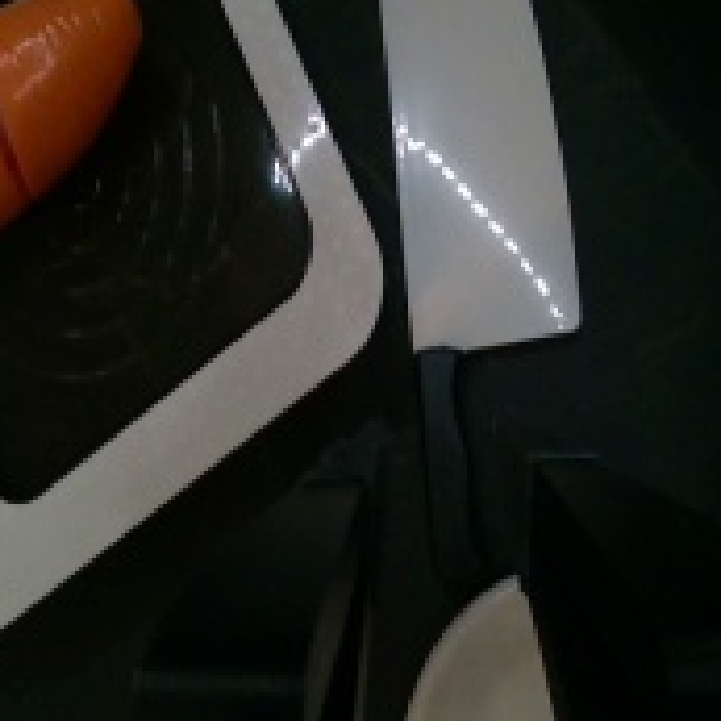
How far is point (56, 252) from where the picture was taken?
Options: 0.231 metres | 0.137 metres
0.231 metres
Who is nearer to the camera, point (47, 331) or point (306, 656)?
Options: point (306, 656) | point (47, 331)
point (306, 656)
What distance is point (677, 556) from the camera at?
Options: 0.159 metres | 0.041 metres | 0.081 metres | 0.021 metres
0.081 metres
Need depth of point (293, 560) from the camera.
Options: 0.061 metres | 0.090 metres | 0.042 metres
0.090 metres
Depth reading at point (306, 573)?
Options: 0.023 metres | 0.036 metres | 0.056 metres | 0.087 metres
0.087 metres
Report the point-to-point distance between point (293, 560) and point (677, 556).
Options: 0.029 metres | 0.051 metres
0.051 metres
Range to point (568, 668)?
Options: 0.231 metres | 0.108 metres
0.108 metres
